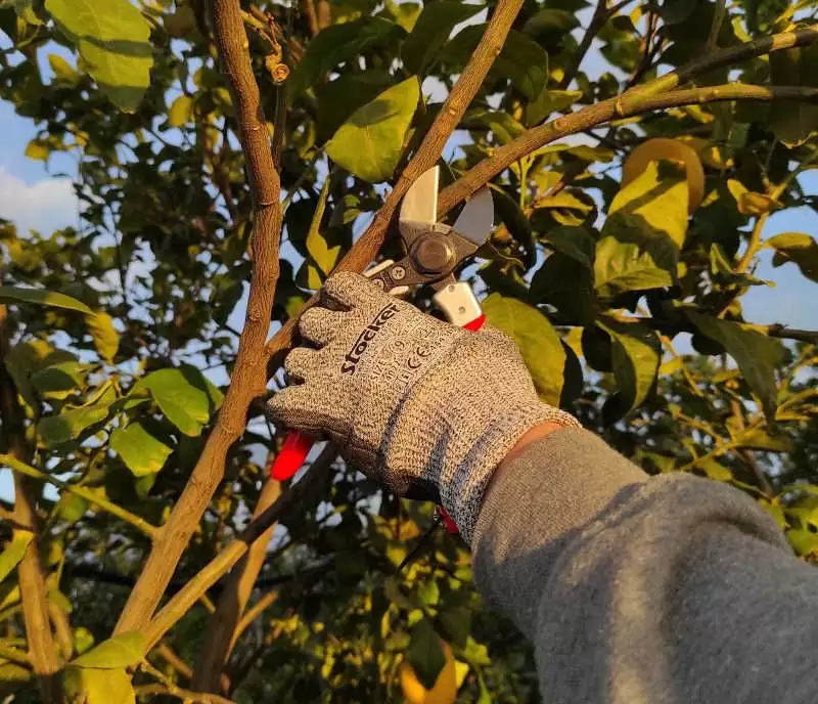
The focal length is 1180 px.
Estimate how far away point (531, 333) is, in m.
0.738
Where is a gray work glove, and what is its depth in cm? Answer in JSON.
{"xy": [409, 396], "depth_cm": 67.6}
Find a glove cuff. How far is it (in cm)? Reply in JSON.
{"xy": [490, 458], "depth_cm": 62.6}
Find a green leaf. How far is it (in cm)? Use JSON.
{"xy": [642, 234], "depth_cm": 77.3}
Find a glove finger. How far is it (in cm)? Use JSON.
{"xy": [352, 290], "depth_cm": 69.1}
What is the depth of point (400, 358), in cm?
68.8
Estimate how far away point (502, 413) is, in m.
0.646
